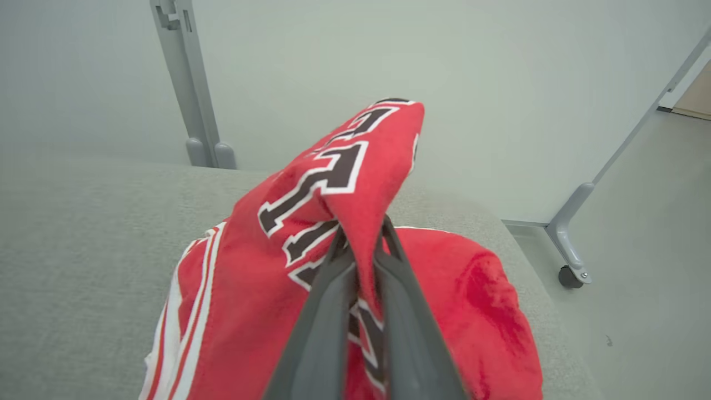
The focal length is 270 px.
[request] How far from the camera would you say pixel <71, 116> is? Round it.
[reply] The camera is 60 cm from pixel <71, 116>.
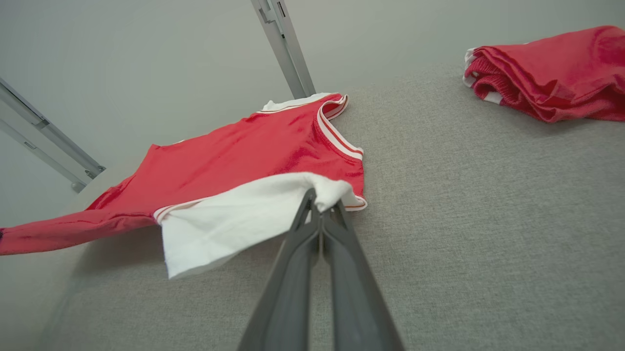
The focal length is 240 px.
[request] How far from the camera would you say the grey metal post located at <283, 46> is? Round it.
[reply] The camera is 67 cm from the grey metal post located at <283, 46>.
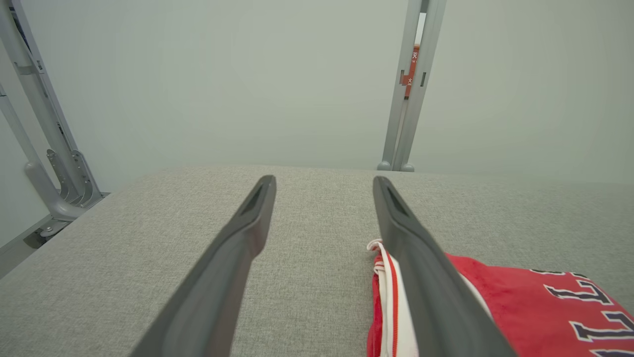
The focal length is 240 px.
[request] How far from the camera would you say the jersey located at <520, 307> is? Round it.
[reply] The camera is 16 cm from the jersey located at <520, 307>.
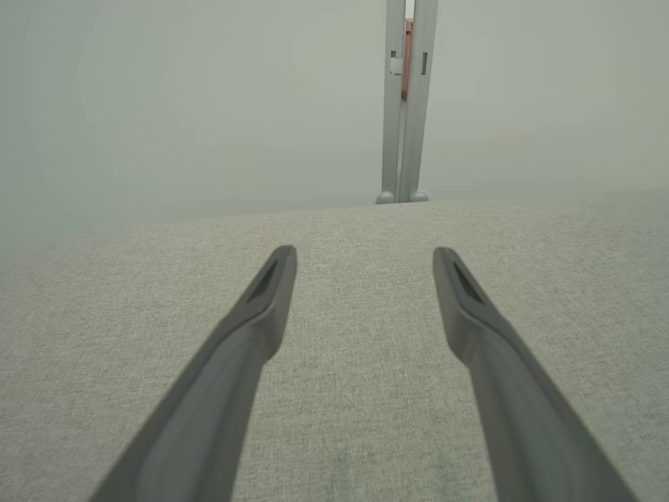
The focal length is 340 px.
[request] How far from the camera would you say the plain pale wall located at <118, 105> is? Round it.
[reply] The camera is 57 cm from the plain pale wall located at <118, 105>.
